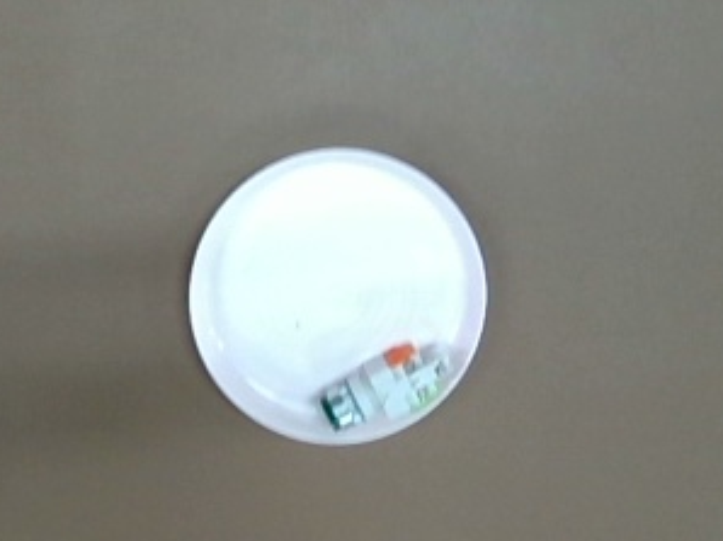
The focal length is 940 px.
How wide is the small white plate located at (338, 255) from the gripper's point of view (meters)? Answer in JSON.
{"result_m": 0.184}
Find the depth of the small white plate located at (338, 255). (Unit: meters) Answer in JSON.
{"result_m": 0.593}
